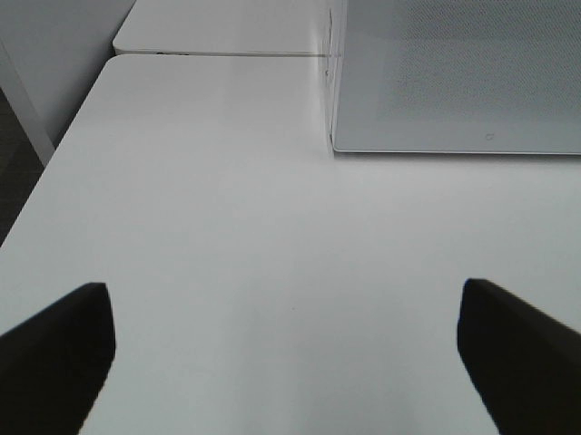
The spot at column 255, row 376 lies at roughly 36cm from the camera.
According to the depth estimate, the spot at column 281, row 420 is 34cm from the camera.
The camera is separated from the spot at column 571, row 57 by 43cm.
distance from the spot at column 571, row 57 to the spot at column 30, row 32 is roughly 61cm
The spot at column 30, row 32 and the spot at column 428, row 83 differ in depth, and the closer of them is the spot at column 428, row 83.
